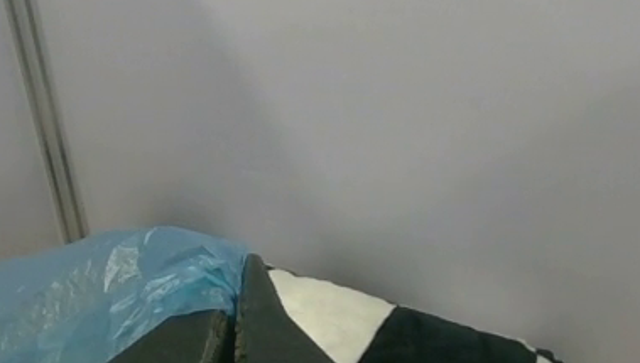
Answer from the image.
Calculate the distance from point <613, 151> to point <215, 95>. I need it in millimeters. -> 448
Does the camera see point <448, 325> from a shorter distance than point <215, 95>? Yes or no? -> yes
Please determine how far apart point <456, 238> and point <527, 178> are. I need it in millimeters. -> 116
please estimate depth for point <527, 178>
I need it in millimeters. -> 744
